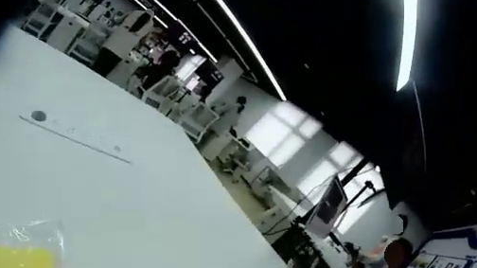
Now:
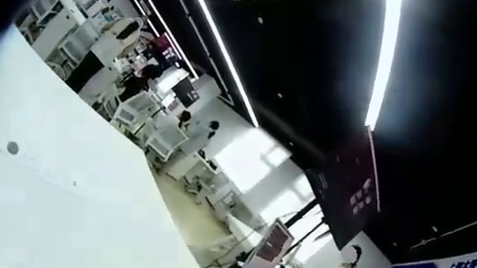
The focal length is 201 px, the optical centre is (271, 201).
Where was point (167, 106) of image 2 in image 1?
[192, 89]
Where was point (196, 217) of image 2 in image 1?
[237, 193]
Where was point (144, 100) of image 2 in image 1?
[168, 86]
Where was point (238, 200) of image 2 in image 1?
[275, 175]
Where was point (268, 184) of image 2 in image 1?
[303, 156]
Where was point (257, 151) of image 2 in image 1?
[288, 124]
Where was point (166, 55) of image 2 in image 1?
[182, 40]
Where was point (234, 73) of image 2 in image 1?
[254, 49]
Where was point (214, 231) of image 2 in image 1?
[255, 206]
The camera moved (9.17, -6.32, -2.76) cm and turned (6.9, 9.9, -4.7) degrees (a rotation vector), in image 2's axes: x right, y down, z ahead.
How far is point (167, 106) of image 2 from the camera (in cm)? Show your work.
Match in image 1: (192, 89)
Lens distortion: too large to triangulate
Depth ~ 288.2 cm
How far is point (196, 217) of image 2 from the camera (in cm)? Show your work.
Match in image 1: (237, 193)
Lens distortion: small
Without the rotation = (237, 193) rotated by (-6.9, -9.9, 4.7) degrees = (200, 213)
Parallax in x = 200 - 196 = 4 px, too small to triangulate
Depth ~ 362.3 cm
